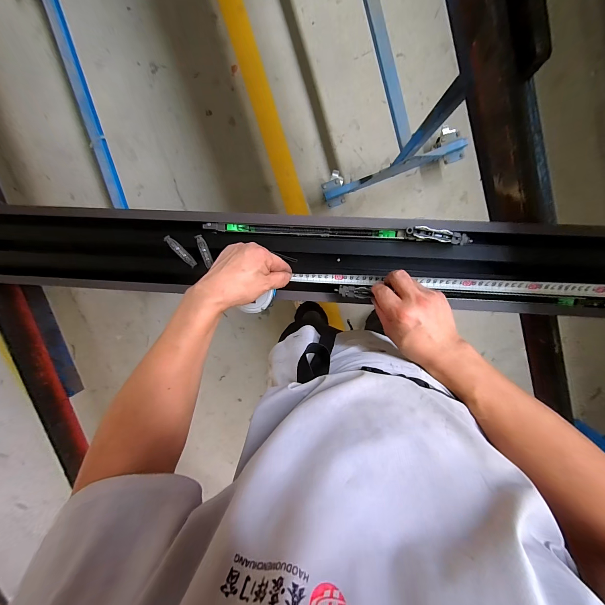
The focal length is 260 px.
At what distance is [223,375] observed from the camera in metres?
1.504

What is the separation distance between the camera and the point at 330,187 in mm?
1130

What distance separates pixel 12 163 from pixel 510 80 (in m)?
2.009

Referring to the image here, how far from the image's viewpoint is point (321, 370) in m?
0.350

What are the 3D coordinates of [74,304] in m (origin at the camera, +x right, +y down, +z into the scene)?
(-1.197, 0.012, 1.375)

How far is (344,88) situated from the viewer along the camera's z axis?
3.830 ft

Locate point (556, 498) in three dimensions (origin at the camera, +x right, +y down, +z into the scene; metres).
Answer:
(0.257, 0.199, 0.266)

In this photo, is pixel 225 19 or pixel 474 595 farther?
pixel 225 19

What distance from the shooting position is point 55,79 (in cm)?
124.7

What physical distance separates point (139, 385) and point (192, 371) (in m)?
0.057

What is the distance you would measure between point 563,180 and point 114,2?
7.357 ft

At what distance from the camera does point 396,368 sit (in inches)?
13.73

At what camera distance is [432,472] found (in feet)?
0.759

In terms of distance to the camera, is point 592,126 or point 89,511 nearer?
point 89,511

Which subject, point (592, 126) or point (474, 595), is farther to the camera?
point (592, 126)

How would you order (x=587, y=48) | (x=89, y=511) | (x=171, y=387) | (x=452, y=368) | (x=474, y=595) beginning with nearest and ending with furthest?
1. (x=474, y=595)
2. (x=89, y=511)
3. (x=171, y=387)
4. (x=452, y=368)
5. (x=587, y=48)

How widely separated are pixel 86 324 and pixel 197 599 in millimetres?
1654

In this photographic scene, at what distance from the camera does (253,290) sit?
1.160 ft

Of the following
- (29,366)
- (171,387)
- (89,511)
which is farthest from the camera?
(29,366)

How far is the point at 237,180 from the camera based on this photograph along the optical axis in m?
1.211

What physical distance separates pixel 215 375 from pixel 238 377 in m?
0.126

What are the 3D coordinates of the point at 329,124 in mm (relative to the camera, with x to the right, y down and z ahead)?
(122, -815, 1200)

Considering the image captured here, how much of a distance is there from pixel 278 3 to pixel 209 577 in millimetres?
1729
